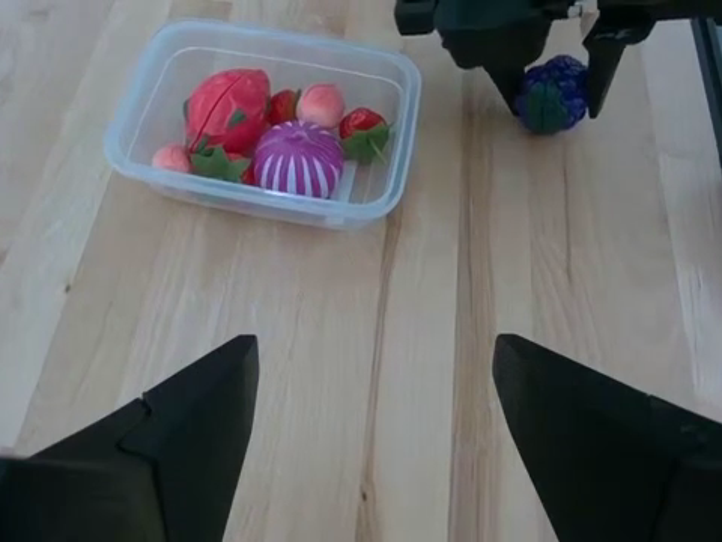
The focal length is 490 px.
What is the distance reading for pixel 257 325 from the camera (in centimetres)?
28.6

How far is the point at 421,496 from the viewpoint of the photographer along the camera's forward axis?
0.256m

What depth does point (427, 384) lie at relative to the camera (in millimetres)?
280

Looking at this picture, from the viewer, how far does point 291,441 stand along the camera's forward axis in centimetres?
26.1

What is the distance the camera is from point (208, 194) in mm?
267

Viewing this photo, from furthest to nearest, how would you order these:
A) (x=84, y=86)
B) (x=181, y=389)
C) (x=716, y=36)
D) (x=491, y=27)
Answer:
(x=716, y=36) → (x=84, y=86) → (x=491, y=27) → (x=181, y=389)

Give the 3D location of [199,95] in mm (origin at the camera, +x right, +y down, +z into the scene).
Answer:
(-99, -107, 293)

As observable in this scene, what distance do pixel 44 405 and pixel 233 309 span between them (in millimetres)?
116

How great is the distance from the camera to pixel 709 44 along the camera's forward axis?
40.5cm

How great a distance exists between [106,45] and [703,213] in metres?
0.450

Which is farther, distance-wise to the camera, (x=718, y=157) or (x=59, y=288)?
(x=718, y=157)

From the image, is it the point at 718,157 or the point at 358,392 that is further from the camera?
the point at 718,157

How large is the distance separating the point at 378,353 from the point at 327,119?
0.150 meters

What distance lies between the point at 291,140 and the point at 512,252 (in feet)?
0.511

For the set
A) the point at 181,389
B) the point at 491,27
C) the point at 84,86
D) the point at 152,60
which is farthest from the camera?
the point at 84,86

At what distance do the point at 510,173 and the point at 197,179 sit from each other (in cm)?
20.9

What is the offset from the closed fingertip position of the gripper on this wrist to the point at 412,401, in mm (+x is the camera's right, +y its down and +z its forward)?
(25, 53, 166)

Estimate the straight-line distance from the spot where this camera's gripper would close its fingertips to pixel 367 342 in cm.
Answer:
17.8

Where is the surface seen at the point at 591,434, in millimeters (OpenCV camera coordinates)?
(34, 24, 73)

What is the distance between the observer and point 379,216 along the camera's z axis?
26.5cm

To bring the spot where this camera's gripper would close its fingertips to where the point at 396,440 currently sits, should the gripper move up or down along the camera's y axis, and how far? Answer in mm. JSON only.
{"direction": "down", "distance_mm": 72}

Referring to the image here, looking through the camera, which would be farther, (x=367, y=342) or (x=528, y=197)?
(x=528, y=197)

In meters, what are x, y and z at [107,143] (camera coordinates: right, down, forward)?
(-0.145, -0.073, 0.271)

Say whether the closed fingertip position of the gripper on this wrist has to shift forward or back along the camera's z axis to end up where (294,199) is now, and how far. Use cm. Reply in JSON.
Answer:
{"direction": "forward", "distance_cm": 15.4}

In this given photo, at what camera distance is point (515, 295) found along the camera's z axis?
1.003 ft

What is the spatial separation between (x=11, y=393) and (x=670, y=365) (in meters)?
0.380

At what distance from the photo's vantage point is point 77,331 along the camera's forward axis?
27.6cm
